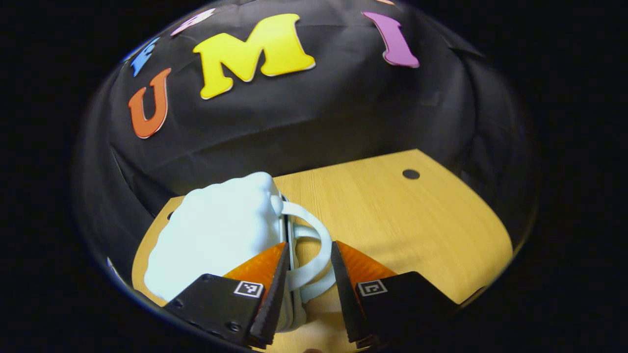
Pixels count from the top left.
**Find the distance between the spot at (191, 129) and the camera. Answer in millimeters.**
I'd say 348 mm.

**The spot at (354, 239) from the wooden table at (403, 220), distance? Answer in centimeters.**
Straight line: 10.7 cm.

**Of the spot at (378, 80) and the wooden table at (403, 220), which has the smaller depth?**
Going with the wooden table at (403, 220).

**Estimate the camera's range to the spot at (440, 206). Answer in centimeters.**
26.4 cm, roughly.

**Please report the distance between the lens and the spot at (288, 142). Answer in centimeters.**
That's 41.9 cm.

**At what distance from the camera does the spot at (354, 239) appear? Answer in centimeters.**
Its depth is about 25.9 cm.

